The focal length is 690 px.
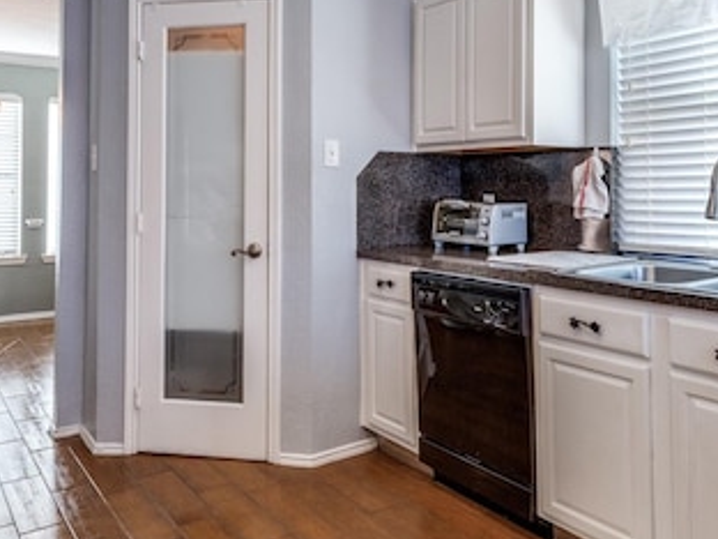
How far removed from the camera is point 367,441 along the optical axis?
3.19 m

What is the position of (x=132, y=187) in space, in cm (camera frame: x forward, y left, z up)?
(302, 101, 37)

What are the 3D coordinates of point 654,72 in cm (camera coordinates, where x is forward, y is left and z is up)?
(262, -115, 78)

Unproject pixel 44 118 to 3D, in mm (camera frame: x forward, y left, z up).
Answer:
(6070, 2839, 1376)

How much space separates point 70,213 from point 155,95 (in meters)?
0.74

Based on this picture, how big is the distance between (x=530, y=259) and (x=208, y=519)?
1507mm

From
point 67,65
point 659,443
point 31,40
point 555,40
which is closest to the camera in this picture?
point 659,443

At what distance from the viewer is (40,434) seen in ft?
11.1

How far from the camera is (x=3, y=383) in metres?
4.26

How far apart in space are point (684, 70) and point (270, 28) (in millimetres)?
1671

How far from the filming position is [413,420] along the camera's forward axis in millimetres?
2855

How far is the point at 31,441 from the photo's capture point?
3299mm

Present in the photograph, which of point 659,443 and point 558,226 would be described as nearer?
point 659,443

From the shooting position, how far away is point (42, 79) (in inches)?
236

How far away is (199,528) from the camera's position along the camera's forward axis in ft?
8.16

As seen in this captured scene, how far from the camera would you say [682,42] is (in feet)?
8.29

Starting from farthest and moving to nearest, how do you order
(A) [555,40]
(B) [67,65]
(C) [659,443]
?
(B) [67,65]
(A) [555,40]
(C) [659,443]

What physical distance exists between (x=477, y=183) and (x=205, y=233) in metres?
1.33

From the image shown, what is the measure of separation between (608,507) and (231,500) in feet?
4.47

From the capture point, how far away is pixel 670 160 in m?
2.60

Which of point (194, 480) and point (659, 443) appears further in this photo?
point (194, 480)

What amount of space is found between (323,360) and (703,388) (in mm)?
1589

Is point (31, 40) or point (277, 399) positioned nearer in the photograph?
point (277, 399)
